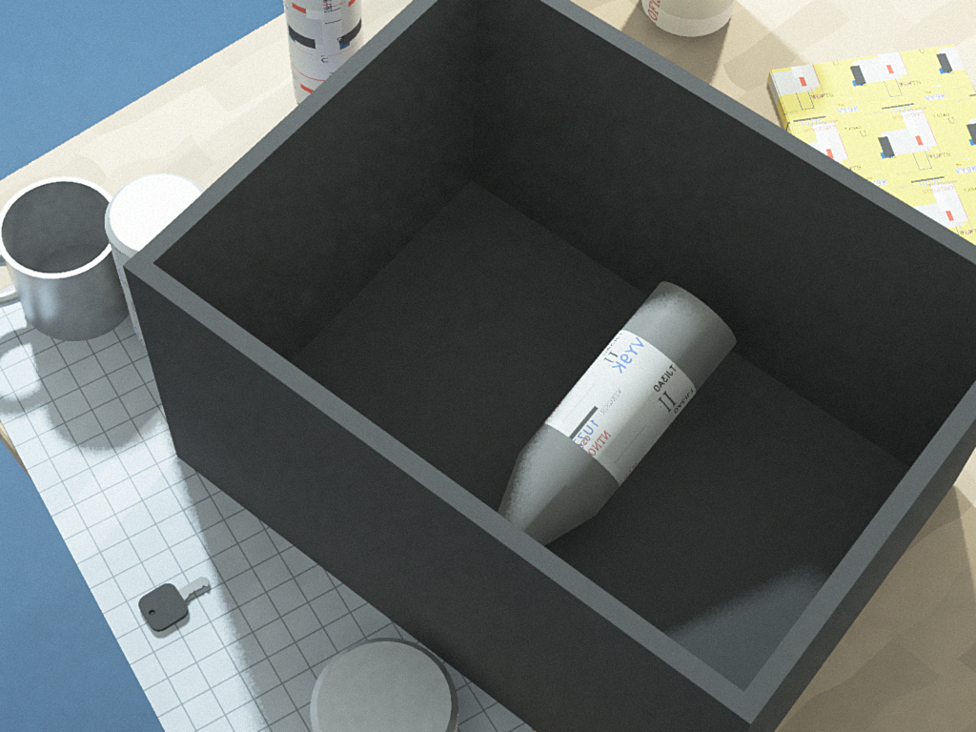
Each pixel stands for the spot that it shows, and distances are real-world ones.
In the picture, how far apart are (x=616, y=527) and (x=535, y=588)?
23.7 centimetres

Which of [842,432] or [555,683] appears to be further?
[842,432]

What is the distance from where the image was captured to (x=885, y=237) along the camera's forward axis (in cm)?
95.3

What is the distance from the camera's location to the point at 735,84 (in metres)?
1.264

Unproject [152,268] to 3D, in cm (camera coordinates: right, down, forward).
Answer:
(-17.8, -5.2, 90.4)

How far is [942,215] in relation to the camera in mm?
1194

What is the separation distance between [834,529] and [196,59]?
127.9 cm

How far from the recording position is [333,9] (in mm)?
1138

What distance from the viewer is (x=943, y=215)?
1194 millimetres

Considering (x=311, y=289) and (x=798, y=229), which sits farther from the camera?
(x=311, y=289)

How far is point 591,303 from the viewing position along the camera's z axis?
115.7 centimetres

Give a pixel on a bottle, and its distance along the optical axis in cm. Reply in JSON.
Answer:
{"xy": [615, 414], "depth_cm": 102.0}

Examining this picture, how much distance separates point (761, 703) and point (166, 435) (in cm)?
46.9

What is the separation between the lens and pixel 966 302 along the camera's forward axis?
0.946 m

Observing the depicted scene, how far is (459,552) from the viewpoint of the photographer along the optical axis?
877mm

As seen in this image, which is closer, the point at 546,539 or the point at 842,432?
the point at 546,539

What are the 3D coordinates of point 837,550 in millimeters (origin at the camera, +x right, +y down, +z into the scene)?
(219, 115, 1070)

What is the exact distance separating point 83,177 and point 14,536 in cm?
68.8
